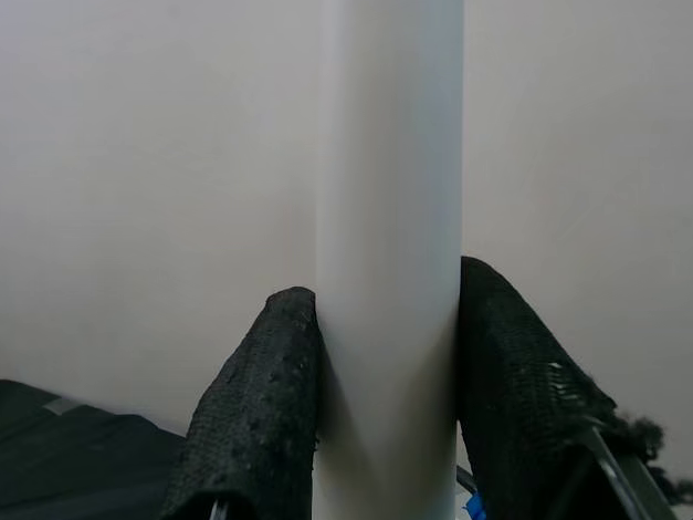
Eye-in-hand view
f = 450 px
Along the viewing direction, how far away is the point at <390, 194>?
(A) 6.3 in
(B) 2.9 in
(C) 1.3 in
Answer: (B) 2.9 in
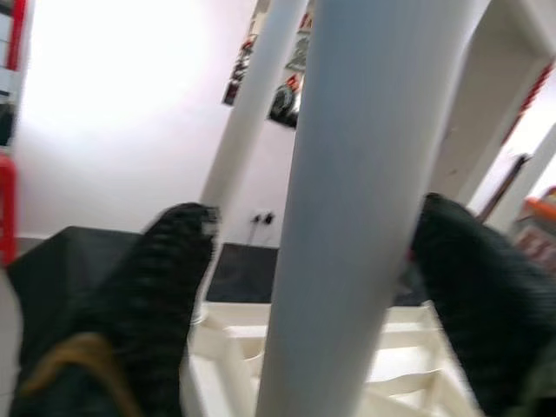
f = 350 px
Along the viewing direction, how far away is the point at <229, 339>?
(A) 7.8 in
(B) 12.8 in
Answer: (B) 12.8 in
